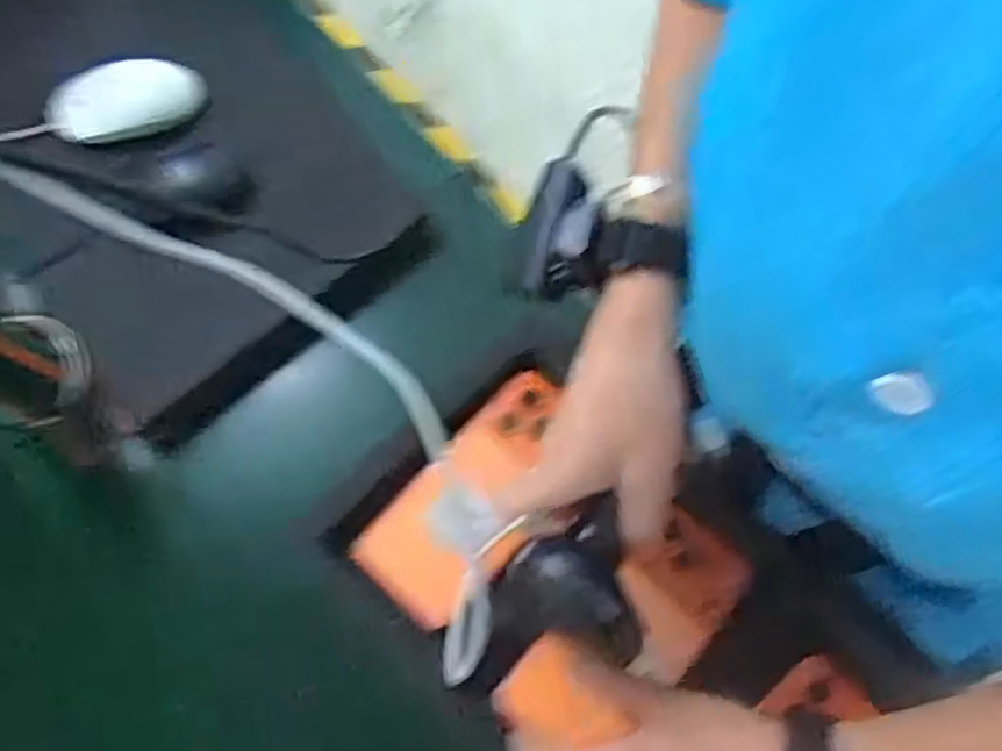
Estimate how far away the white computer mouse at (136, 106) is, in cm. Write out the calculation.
Opposite edges: (44, 116), (206, 84)
Actual size across the view ≈ 13.6 cm
Apparent size = sqrt((206 - 44)^2 + (116 - 84)^2) = 165 px
Focal length ≈ 850 px
Distance from the camera = focal length * actual size / apparent size = 850 * 13.6 / 165 = 70.1 cm
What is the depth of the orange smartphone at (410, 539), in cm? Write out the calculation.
Opposite edges: (561, 387), (372, 580)
Actual size across the view ≈ 17.4 cm
Apparent size = sqrt((561 - 372)^2 + (580 - 387)^2) = 270 px
Distance from the camera = focal length * actual size / apparent size = 850 * 17.4 / 270 = 54.8 cm
